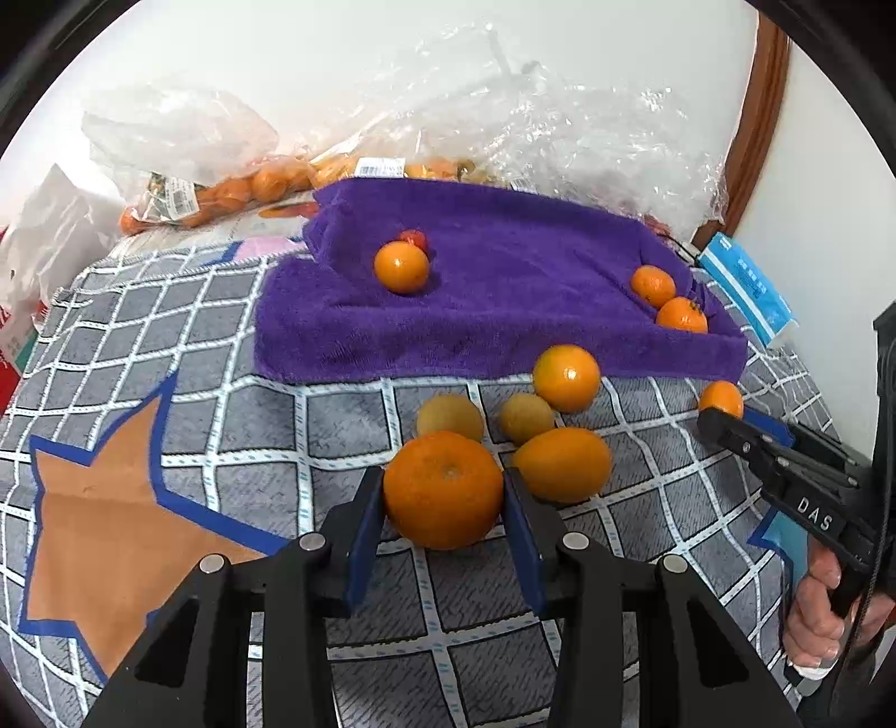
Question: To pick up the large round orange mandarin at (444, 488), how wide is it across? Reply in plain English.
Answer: The width across the large round orange mandarin at (444, 488) works out to 3.7 cm.

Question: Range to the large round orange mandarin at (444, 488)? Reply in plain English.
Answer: Measured from the camera, the large round orange mandarin at (444, 488) is 9.8 cm away.

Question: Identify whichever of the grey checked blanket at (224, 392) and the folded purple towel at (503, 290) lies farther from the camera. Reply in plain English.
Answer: Between the folded purple towel at (503, 290) and the grey checked blanket at (224, 392), the one that lies farther from the camera is the folded purple towel.

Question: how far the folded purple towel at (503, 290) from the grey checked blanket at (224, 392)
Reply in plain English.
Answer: The folded purple towel at (503, 290) and the grey checked blanket at (224, 392) sit about 18.2 cm from each other.

